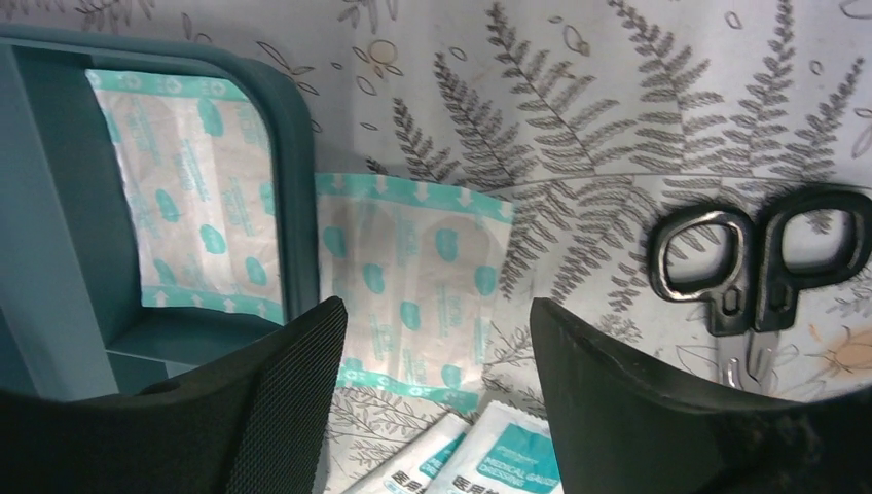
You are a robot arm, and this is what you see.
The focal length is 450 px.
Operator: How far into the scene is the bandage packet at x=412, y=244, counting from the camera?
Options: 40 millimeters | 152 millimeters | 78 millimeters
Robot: 152 millimeters
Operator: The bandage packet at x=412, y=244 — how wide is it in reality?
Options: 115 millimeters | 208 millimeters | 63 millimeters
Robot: 63 millimeters
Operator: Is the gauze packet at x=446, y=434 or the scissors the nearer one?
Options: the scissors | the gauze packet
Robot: the scissors
